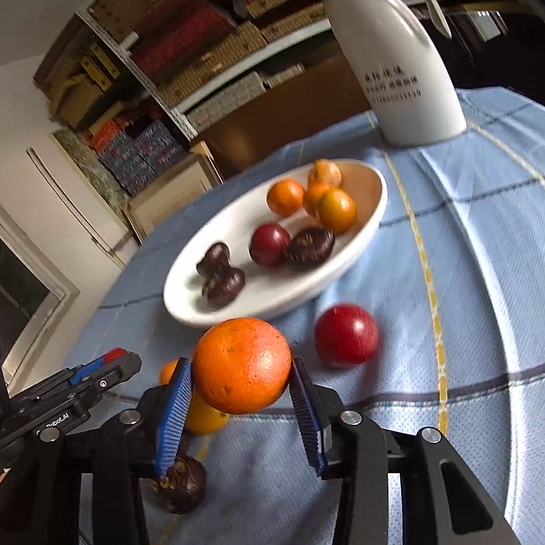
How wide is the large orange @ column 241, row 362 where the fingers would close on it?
4.1 cm.
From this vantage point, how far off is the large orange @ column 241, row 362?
10.8 cm.
